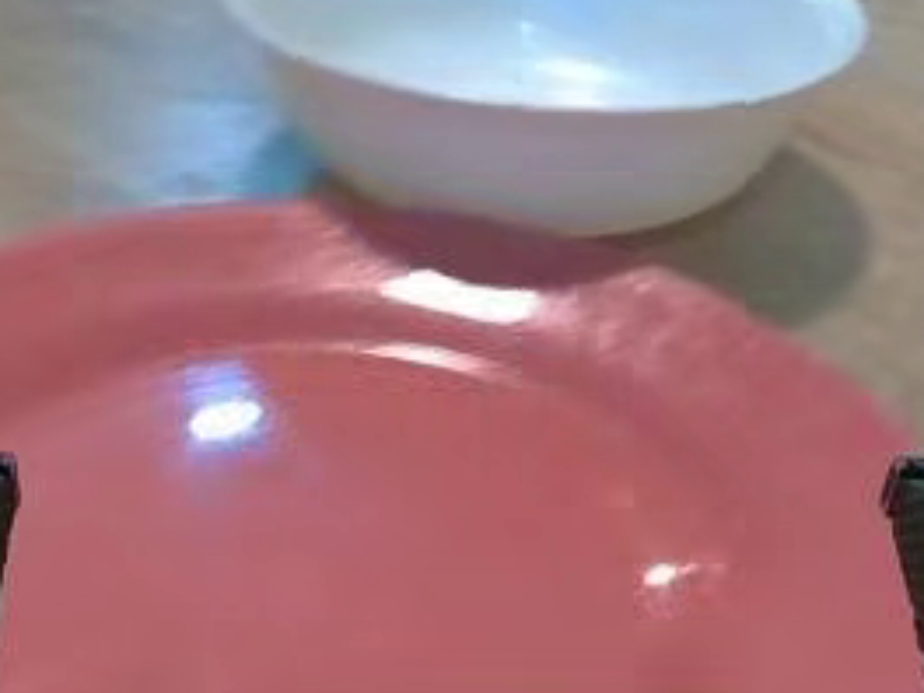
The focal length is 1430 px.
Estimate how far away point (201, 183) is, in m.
0.359
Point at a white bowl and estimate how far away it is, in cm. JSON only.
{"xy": [544, 54], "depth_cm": 41.2}
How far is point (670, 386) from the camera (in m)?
0.259
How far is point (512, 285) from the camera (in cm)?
28.3
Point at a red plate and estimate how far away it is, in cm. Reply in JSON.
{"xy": [334, 652], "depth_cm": 21.1}
